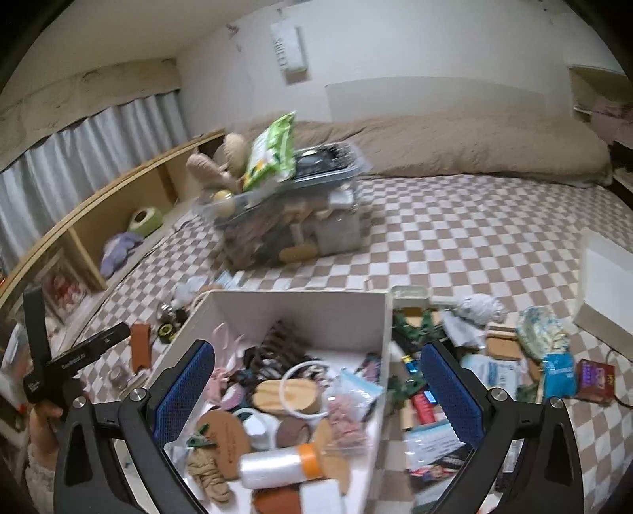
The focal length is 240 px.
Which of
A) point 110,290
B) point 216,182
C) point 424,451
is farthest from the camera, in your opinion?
point 110,290

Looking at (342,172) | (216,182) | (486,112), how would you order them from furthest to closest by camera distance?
(486,112) → (216,182) → (342,172)

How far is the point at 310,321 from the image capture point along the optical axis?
0.324m

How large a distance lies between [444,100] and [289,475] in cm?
134.1

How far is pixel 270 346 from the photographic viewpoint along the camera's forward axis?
12.77 inches

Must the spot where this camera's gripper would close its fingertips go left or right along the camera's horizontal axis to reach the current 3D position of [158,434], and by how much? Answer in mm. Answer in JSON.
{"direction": "left", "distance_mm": 52}

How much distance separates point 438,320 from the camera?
0.332 meters

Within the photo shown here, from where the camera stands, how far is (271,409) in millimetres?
269

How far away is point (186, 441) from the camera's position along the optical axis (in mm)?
251

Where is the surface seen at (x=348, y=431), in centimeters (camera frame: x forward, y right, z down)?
(21.3, 3.1, 16.5)

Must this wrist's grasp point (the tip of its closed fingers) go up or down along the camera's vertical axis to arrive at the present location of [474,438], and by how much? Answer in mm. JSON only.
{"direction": "down", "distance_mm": 17}

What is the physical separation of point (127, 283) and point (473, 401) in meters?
0.875

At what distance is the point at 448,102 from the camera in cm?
81.7

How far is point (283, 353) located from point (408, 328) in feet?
0.603

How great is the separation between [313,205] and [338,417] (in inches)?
15.19

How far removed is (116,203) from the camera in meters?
0.759

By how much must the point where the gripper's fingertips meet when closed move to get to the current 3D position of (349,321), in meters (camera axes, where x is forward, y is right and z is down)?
(0.173, 0.037, 0.025)

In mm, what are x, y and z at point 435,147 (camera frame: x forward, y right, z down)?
(738, 427, -458)

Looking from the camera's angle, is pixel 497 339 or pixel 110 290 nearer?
pixel 497 339

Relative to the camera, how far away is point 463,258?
44.2 cm

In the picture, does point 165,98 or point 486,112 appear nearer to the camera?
point 486,112

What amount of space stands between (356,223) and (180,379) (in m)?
0.488

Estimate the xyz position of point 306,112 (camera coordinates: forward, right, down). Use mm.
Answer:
(1045, -61, -805)

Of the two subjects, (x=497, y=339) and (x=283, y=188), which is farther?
(x=283, y=188)

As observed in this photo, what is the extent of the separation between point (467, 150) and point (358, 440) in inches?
36.01

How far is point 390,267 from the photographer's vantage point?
0.479 m

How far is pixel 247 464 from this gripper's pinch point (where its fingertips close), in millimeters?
179
